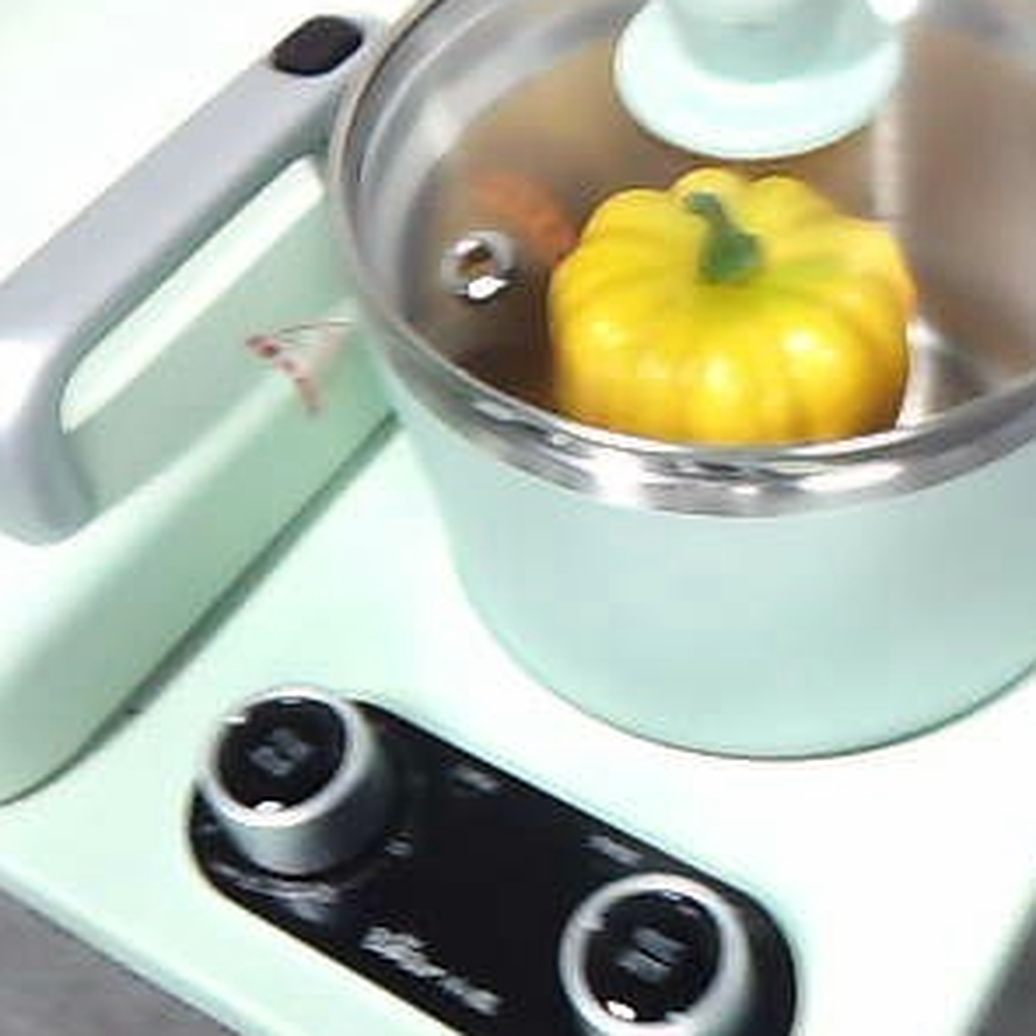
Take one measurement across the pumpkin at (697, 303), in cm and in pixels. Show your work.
True size ≈ 7.7 cm
Edge pixels: (547, 294), (913, 317)
Size in the image = √((913 − 547)² + (317 − 294)²) = 367 px
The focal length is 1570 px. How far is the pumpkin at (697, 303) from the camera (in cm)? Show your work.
Distance = focal length × true size ÷ size in the image = 1570 × 7.7 ÷ 367 = 32.9 cm
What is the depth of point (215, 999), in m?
0.307
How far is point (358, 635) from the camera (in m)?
0.345
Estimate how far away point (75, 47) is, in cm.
40.8
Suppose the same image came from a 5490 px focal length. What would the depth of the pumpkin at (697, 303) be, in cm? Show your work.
Distance = focal length × true size ÷ size in the image = 5490 × 7.7 ÷ 367 = 115.2 cm
